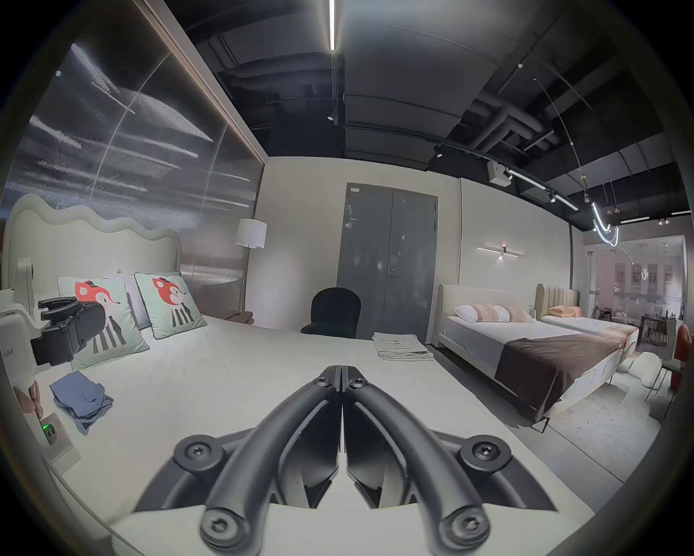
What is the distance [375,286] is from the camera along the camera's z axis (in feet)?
9.487

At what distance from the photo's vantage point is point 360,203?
2.865 m

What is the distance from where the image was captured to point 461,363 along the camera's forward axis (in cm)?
218.0

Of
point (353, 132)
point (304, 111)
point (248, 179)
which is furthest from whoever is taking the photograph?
point (304, 111)

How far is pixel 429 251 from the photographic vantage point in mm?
2899

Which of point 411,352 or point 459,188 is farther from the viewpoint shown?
point 459,188

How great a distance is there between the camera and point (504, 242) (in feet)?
9.437

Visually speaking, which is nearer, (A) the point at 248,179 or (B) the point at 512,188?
(A) the point at 248,179

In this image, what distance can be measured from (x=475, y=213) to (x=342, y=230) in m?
2.212

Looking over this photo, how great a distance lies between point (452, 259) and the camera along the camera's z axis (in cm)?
289.9

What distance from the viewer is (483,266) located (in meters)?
2.874

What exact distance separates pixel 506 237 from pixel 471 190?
40.85 inches

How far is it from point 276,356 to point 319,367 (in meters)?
0.222

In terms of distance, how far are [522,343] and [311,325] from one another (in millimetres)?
1887

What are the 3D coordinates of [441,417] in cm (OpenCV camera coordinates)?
(29.8, 43.6, 50.7)

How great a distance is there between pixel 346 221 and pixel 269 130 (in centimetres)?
224.5

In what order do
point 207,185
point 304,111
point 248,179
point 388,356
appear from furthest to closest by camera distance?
point 304,111 → point 248,179 → point 207,185 → point 388,356

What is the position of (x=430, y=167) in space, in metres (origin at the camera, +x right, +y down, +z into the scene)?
(1.364, -1.830, 2.877)

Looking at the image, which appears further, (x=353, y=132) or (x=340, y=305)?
(x=353, y=132)

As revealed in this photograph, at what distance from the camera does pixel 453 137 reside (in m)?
2.729

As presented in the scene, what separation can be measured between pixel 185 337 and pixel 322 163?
2930mm

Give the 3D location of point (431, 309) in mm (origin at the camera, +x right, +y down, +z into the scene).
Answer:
(1277, 453, 2914)

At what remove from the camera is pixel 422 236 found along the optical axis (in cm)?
289.5
